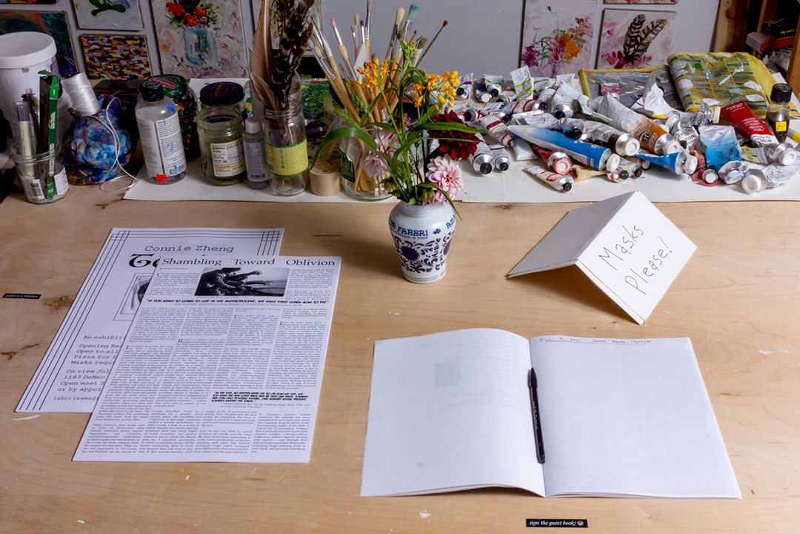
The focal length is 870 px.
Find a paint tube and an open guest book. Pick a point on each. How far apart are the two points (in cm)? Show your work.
Paint tube: at (568, 147), depth ≈ 105.3 cm
Open guest book: at (578, 412), depth ≈ 76.7 cm
Difference across the image ≈ 27.7 cm
Depth difference = 105.3 − 76.7 = 28.6 cm
Straight-line distance = √(difference across the image² + depth difference²) = √(27.7² + 28.6²) = 39.8 cm
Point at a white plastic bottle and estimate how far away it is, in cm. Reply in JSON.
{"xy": [160, 134], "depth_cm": 101.0}
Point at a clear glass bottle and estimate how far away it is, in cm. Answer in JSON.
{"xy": [287, 144], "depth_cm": 97.9}
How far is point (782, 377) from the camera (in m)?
0.800
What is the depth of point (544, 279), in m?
0.911
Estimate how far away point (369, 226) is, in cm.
98.8
